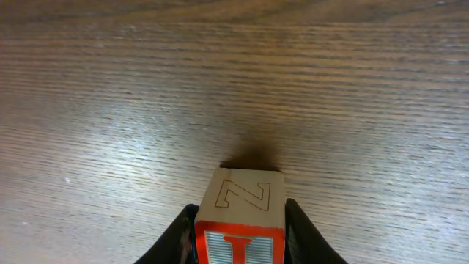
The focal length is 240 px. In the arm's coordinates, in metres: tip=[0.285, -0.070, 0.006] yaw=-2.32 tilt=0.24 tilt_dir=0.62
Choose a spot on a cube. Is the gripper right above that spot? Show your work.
Cube: pixel (239, 217)
Where the gripper would land: (232, 216)
Gap right in the picture ≈ 0.006 m
Gap up in the picture ≈ 0.013 m
Picture right, in the arm's axes = (cos(yaw), sin(yaw)) = (cos(-2.32), sin(-2.32)) = (-0.681, -0.732)
Picture up, in the arm's axes = (-sin(yaw), cos(yaw)) = (0.732, -0.681)
Move = gap right × picture right + gap up × picture up = 0.006 × (-0.681, -0.732) + 0.013 × (0.732, -0.681) = (0.005, -0.013) m
Goal = tip + move = (0.285, -0.070) + (0.005, -0.013) = (0.290, -0.083) m
Distance to move = √(0.005² + (-0.013)²) = 0.014 m
Lined up (within 0.02 m)? 0.014 < 0.02, so yes
